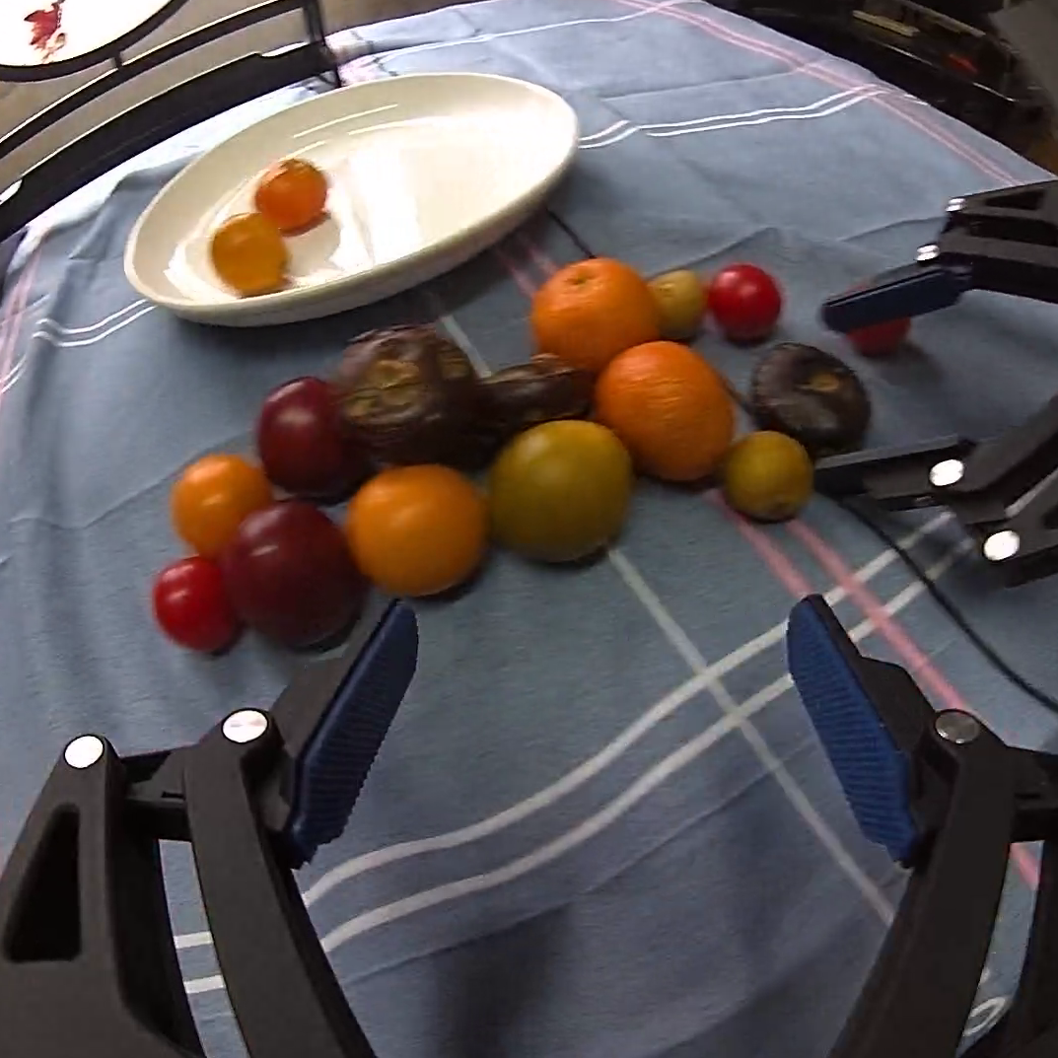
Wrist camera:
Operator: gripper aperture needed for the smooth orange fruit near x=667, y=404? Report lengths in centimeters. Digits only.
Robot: 4.3
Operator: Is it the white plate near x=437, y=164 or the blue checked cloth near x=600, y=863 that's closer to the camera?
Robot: blue checked cloth
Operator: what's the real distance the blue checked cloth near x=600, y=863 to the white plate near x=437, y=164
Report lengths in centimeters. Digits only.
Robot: 34.3
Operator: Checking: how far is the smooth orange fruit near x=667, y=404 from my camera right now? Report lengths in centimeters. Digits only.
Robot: 17.0
